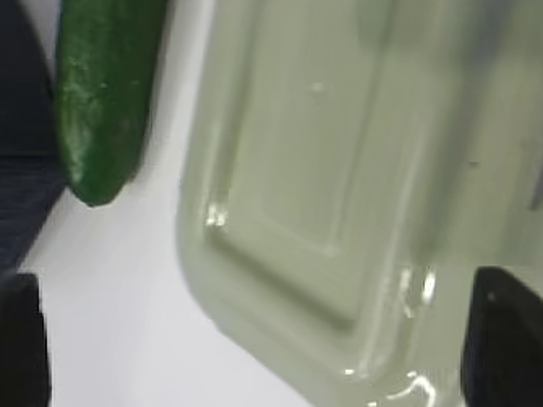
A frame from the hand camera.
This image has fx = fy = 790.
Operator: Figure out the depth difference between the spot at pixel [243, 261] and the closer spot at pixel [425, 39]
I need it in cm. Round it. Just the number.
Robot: 5
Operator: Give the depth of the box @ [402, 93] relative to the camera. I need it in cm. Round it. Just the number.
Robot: 16
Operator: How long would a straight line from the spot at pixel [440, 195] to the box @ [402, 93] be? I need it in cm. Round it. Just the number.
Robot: 2
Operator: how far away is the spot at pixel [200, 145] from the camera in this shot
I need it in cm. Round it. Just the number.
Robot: 22
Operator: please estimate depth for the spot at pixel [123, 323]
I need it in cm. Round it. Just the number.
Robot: 37
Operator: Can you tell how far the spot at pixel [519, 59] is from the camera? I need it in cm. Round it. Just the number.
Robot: 15
